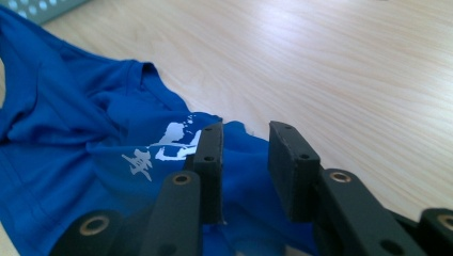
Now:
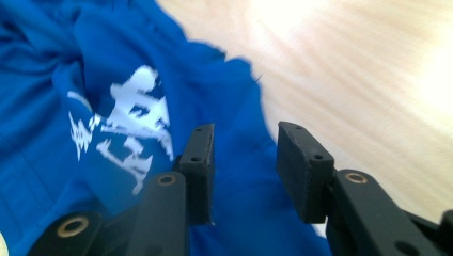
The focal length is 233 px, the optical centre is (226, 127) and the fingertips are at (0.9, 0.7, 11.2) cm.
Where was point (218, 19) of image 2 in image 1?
[212, 99]
